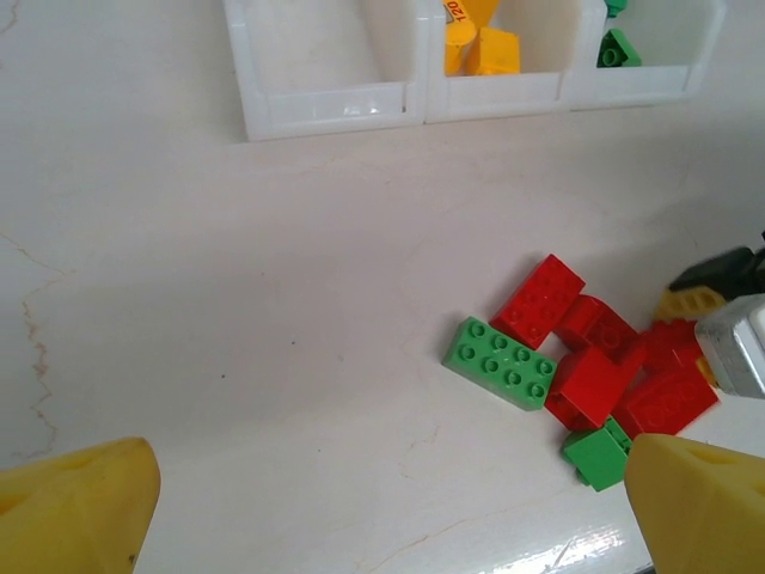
Question: Which is safer from a crop that removes the top part of the photo, the yellow-orange lego at pixel <495, 50> or the green brick at pixel <487, 358>?
Answer: The green brick

Question: Going from the top of the image toward the bottom, which do you get to later: the yellow-orange lego at pixel <495, 50> or the green brick at pixel <487, 358>?
Answer: The green brick

